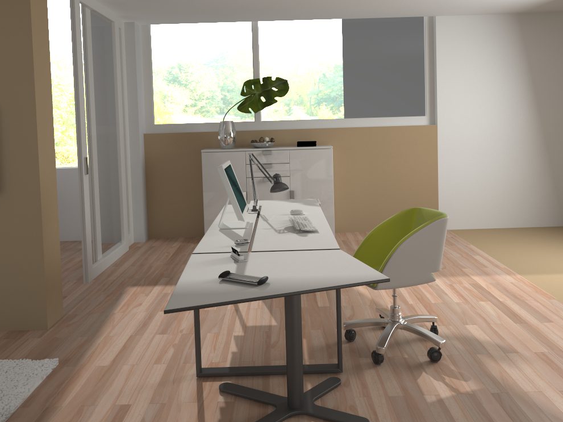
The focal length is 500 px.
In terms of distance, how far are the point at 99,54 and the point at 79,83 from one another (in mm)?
681

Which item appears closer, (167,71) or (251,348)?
(251,348)

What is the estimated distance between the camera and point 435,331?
10.6ft

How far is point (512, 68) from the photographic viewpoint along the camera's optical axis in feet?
19.5

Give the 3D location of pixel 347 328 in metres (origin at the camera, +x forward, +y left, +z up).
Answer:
(3.21, -0.41, -0.72)

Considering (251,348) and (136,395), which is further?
(251,348)

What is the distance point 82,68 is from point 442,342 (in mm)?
3643

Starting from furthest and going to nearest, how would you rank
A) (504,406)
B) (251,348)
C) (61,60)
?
(61,60), (251,348), (504,406)

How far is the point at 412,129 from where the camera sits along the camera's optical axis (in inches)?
239

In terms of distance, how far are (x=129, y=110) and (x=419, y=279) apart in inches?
165

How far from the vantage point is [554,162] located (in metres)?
6.15

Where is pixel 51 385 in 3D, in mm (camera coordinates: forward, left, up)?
(2846, 1240, -935)

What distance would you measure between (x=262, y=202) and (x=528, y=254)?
2.74 meters

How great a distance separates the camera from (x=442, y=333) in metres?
3.33

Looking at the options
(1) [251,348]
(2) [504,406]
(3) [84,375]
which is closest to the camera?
(2) [504,406]

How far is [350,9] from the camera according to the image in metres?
5.34

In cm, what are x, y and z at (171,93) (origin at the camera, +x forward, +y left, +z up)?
(610, 137, 145)

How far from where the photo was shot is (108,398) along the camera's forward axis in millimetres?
2699

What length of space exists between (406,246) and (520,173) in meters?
4.02

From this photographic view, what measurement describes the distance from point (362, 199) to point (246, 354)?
3.47 meters

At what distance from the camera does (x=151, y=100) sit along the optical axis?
6096 millimetres

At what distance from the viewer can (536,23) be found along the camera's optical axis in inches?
230

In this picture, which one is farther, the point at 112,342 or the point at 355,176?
the point at 355,176
